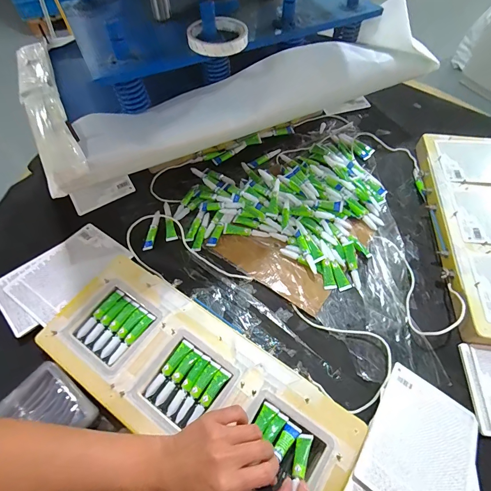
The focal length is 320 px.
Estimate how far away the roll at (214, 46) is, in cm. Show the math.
Endpoints: (186, 36), (248, 36)
Actual size ≈ 9.3 cm
Size in the image = 248 − 186 = 62 px
Depth = focal length × actual size ÷ size in the image = 320 × 9.3 ÷ 62 = 48.0 cm
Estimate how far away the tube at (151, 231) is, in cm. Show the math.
Endpoints: (158, 210), (146, 250)
Actual size ≈ 7.5 cm
Size in the image = √((158 − 146)² + (250 − 210)²) = 42 px
Depth = focal length × actual size ÷ size in the image = 320 × 7.5 ÷ 42 = 57.1 cm
